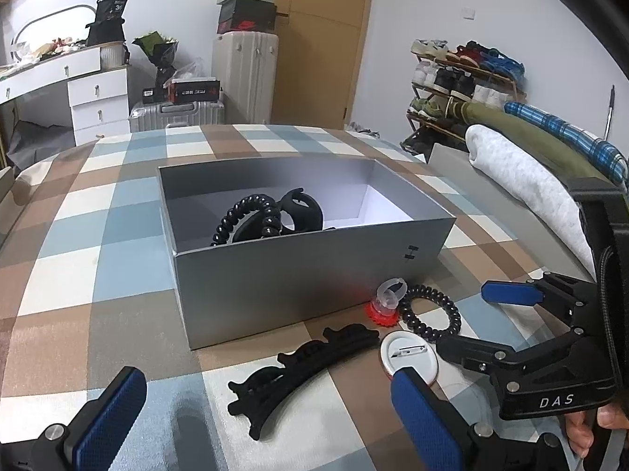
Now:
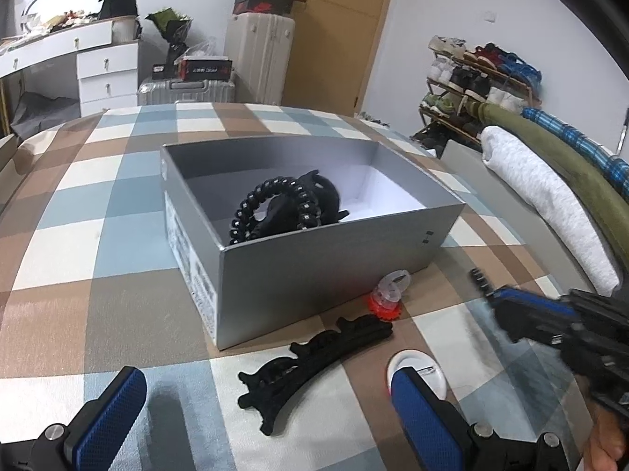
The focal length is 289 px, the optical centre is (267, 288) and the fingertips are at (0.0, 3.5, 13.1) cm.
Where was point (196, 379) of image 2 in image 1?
[190, 390]
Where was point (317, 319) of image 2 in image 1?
[302, 328]
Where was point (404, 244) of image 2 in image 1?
[389, 255]
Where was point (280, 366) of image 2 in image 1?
[267, 375]
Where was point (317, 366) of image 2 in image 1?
[305, 374]
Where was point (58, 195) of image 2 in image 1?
[56, 224]
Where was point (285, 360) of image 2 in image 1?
[272, 369]
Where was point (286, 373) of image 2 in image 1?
[273, 381]
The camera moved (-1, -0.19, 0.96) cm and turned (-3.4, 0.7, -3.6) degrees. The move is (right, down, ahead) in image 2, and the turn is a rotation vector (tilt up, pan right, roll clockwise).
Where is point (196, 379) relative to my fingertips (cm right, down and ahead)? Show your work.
Match in image 1: (190, 390)
Lens distortion: too large to triangulate
Depth by eye ≈ 12.4 cm
Right of the camera ≈ -3.2 cm
Down from the camera ≈ 4.1 cm
Offset = (right, down, depth) − fingertips = (-3.2, 4.1, 12.4) − (0.0, 3.5, 13.1) = (-3.2, 0.6, -0.7) cm
Would the fingertips close on that exact spot? maybe
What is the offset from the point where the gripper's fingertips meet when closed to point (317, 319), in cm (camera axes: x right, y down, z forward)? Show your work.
Match in image 1: (302, 328)
Lens distortion: small
Without the rotation = (302, 328) rotated by (3.4, -0.7, 3.6) degrees = (296, 313)
Shift in x = 296 − 317 = -21 px
Pixels from centre = 296 − 267 = 29 px
Depth = (focal length × move right − pixels from centre × move ahead) ÷ shift = (289 × (-1) − 29 × 0.96) ÷ (-21) = (-289 − 27.84) ÷ (-21) = -316.84 ÷ (-21) = 15.1 cm
Right of the camera = (x − centre x) × depth ÷ focal length = (317 − 267) × 15.1 ÷ 289 = 2.6 cm
Down from the camera = (y − centre y) × depth ÷ focal length = (319 − 288) × 15.1 ÷ 289 = 1.6 cm
Offset = (right, down, depth) − fingertips = (2.6, 1.6, 15.1) − (0.0, 3.5, 13.1) = (2.6, -1.9, 2.0) cm
Would the fingertips close on that exact spot? no
